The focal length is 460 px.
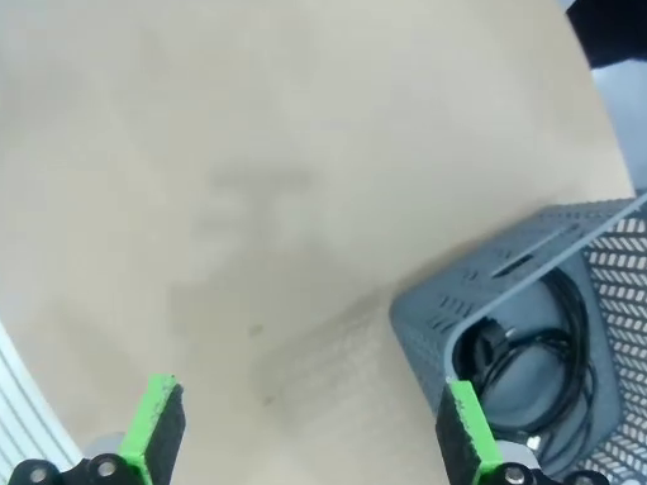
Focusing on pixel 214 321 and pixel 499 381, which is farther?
pixel 499 381

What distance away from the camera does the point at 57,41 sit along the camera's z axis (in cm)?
30.4

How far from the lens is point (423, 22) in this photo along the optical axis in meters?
0.358

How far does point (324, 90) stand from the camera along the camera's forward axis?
13.68 inches

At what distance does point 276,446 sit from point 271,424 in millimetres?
21

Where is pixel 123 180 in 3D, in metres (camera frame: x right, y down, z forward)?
(-0.151, -0.048, 0.324)

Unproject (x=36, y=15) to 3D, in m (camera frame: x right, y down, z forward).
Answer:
(-0.241, -0.190, 0.297)

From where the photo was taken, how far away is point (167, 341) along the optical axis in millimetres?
337

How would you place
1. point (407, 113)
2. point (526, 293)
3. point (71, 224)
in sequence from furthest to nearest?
1. point (526, 293)
2. point (407, 113)
3. point (71, 224)

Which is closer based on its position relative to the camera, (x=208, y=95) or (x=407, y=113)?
(x=208, y=95)

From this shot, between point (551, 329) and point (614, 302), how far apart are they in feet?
0.234

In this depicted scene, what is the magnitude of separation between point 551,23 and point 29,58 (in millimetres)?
475

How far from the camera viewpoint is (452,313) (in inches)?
10.71

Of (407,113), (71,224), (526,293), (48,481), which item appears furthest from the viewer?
(526,293)

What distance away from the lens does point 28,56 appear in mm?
300

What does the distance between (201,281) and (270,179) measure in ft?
0.305

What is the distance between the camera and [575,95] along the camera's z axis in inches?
15.40

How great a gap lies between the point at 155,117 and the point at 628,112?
5.744ft

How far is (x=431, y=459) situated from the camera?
38.5cm

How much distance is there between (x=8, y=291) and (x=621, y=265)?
1.719ft

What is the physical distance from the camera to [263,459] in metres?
0.356

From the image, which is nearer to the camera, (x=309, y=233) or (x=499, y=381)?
(x=309, y=233)

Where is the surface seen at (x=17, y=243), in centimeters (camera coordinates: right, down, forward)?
(-24.4, -0.2, 30.9)
